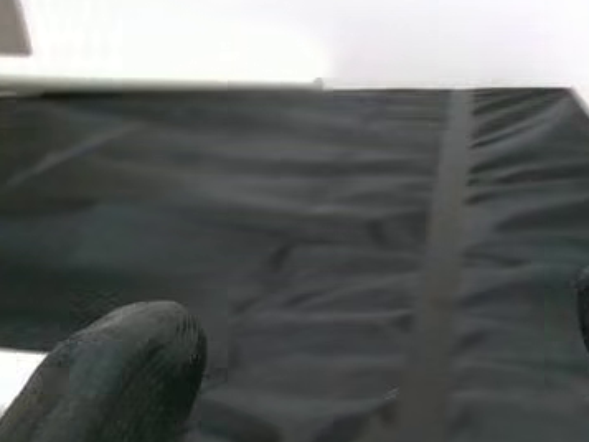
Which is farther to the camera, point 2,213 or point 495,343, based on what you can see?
point 2,213

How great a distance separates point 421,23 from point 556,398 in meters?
0.49

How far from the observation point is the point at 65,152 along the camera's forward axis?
46.7 centimetres

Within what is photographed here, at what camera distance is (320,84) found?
0.67 meters

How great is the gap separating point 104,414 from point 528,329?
0.20 m

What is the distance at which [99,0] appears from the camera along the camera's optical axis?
69.6 cm

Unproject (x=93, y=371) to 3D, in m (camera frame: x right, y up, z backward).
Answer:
(-0.022, -0.017, -0.074)

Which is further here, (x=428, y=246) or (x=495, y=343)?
(x=428, y=246)

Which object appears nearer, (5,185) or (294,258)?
(294,258)

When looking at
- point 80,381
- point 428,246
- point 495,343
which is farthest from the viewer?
point 428,246

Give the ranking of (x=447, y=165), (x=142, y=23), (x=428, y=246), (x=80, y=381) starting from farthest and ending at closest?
(x=142, y=23), (x=447, y=165), (x=428, y=246), (x=80, y=381)

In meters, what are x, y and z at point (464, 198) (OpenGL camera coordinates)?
(0.096, 0.013, -0.375)

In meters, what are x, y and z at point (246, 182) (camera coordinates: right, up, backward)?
(-0.028, 0.023, -0.401)

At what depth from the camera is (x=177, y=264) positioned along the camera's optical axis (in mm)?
296

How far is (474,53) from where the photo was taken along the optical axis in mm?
625

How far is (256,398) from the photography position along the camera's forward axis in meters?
0.20

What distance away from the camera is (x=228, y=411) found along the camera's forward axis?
0.20 metres

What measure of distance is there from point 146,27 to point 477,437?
1.985 ft

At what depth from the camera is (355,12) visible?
0.64 m

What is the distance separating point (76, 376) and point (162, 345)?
13mm

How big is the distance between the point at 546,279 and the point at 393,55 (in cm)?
41.0

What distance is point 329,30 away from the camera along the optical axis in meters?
0.65

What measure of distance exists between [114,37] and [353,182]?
1.350 ft
